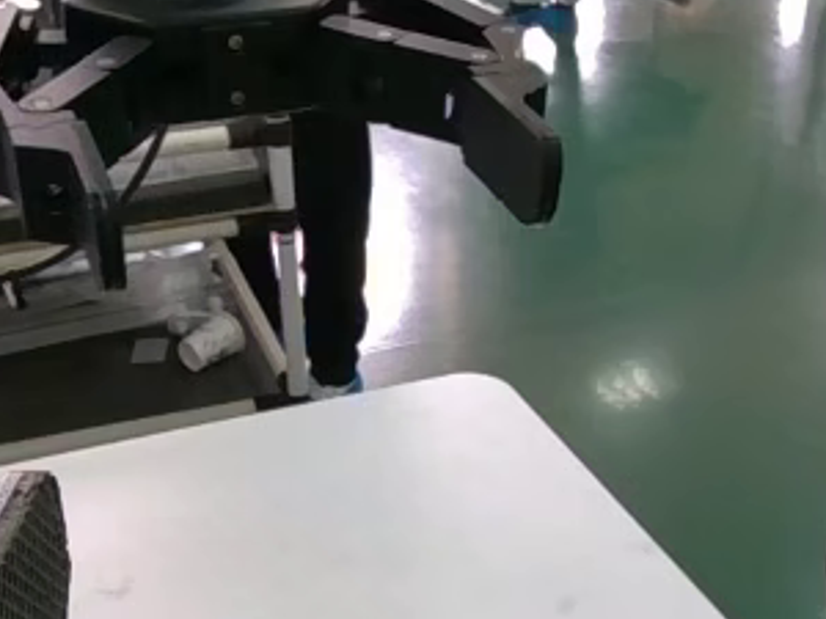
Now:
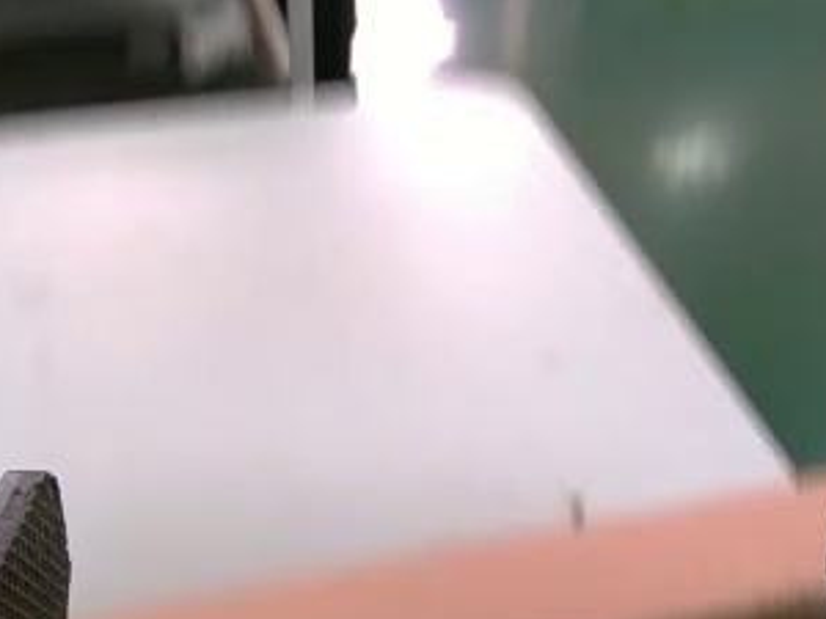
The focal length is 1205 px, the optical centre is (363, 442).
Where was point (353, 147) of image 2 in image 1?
[370, 433]
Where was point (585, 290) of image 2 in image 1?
[585, 536]
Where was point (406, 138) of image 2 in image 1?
[412, 421]
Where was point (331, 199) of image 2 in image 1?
[359, 479]
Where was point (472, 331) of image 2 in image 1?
[497, 581]
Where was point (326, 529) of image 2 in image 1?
out of view
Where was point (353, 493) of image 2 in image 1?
out of view
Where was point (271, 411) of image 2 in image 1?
out of view
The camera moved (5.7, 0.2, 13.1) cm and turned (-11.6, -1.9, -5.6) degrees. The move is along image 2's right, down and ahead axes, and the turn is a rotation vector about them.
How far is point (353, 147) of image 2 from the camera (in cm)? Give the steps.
Match in image 1: (370, 433)
Lens distortion: small
With the camera's turn undone = (370, 433) rotated by (11.6, 1.9, 5.6) degrees = (424, 188)
Parallax in x = 424 − 353 = 71 px
Pixels from centre = 424 − 363 = 61 px
Depth = (focal length × move right − pixels from centre × move ahead) ÷ parallax = (1205 × 5.7 − 61 × 13.1) ÷ 71 = (6868.5 − 799.1) ÷ 71 = 6069.4 ÷ 71 = 85.5 cm
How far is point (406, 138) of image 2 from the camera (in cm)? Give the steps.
Match in image 1: (412, 421)
Lens distortion: small
With the camera's turn undone = (412, 421) rotated by (11.6, 1.9, 5.6) degrees = (468, 180)
Parallax in x = 468 − 406 = 62 px
Pixels from centre = 468 − 363 = 105 px
Depth = (focal length × move right − pixels from centre × move ahead) ÷ parallax = (1205 × 5.7 − 105 × 13.1) ÷ 62 = (6868.5 − 1375.5) ÷ 62 = 5493 ÷ 62 = 88.6 cm
